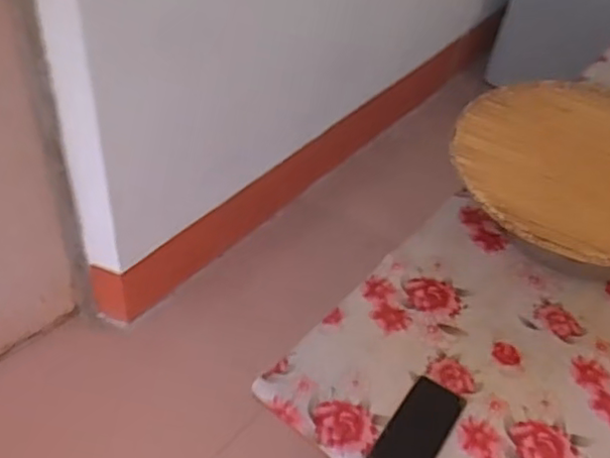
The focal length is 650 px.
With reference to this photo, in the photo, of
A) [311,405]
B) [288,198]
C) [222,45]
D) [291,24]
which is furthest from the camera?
[288,198]

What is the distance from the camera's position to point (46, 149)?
1257mm

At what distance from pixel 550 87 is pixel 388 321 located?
568 mm

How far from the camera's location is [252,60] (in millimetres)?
1610

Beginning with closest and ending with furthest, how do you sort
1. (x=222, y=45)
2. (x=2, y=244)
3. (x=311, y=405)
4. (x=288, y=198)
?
1. (x=311, y=405)
2. (x=2, y=244)
3. (x=222, y=45)
4. (x=288, y=198)

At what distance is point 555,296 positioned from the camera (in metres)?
1.074

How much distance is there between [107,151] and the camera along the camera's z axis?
1.262 m

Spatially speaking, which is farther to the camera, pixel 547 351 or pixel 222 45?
pixel 222 45

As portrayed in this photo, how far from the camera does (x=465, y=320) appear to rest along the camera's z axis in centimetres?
101.8

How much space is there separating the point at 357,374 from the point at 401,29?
136.3 cm

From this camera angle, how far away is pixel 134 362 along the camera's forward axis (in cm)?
152.9

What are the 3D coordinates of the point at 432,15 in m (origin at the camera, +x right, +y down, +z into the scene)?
(0.397, -0.671, 2.090)

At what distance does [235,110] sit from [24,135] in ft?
1.829

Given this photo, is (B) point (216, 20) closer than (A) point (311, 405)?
No

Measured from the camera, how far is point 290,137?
6.037ft

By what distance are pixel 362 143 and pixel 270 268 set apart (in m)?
0.672

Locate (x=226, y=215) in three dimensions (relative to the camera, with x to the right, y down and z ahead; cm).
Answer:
(-21.4, -3.6, 174.3)

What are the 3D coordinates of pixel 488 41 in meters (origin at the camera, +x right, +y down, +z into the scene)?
(0.642, -0.656, 2.338)

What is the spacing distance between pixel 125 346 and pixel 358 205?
2.518 ft

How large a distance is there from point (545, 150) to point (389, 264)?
0.344m

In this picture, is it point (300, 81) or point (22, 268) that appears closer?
point (22, 268)

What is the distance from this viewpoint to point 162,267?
5.224ft

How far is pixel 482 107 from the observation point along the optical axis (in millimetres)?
1236
